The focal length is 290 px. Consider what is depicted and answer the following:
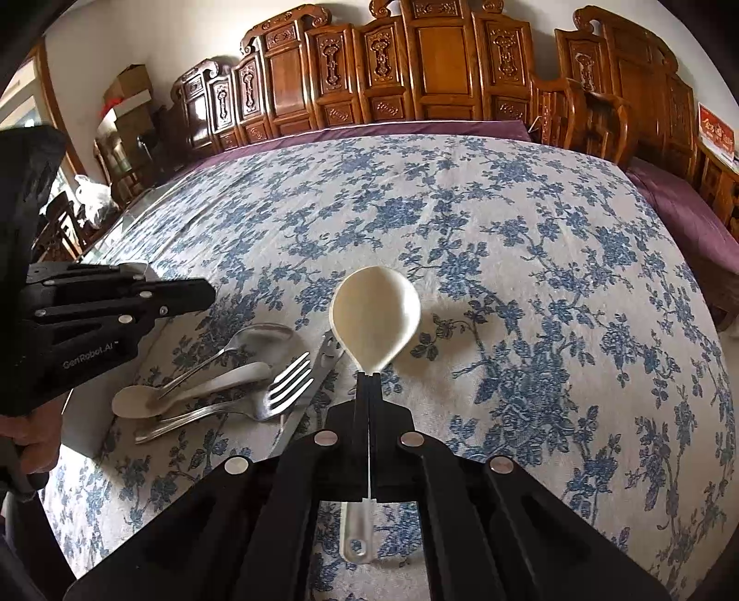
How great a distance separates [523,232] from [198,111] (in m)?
1.89

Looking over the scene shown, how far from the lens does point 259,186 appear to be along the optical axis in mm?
407

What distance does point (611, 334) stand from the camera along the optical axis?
0.14 metres

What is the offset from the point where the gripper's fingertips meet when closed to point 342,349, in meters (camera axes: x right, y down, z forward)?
(-0.018, -0.012, 0.053)

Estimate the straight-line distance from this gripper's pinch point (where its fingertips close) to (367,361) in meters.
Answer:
0.02

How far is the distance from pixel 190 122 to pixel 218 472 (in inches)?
79.68

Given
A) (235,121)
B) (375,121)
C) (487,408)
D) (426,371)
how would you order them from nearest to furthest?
(487,408), (426,371), (375,121), (235,121)

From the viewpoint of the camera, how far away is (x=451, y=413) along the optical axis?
5.62 inches

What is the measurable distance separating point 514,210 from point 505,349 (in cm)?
16.6

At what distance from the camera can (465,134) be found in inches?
27.96

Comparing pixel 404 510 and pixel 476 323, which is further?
pixel 476 323

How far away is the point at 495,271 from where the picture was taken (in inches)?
7.91

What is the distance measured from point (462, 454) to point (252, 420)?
0.410 ft

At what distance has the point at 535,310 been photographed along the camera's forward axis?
17.2 centimetres

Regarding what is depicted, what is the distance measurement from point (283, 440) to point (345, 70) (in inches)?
50.66

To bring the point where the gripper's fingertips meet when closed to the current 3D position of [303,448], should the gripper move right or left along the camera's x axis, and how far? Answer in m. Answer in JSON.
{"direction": "left", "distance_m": 0.020}

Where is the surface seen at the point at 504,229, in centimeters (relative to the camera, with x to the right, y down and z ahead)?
(12.4, -7.5, 23.1)

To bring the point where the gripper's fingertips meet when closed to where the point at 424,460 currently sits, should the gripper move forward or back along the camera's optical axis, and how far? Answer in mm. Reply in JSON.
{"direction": "back", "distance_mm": 60}

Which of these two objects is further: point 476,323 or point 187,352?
point 187,352

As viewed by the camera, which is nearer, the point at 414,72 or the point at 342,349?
the point at 342,349

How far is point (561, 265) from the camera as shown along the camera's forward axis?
0.19 meters

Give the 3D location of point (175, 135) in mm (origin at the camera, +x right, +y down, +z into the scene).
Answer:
(-1298, -1192, 1314)

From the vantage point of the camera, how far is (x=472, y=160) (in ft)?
1.10

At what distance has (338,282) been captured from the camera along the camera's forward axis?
0.22 m

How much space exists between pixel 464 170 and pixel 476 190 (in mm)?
57

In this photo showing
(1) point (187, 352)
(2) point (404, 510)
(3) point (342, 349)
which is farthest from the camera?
(1) point (187, 352)

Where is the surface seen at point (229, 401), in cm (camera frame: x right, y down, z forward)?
(-9.4, 6.0, 17.0)
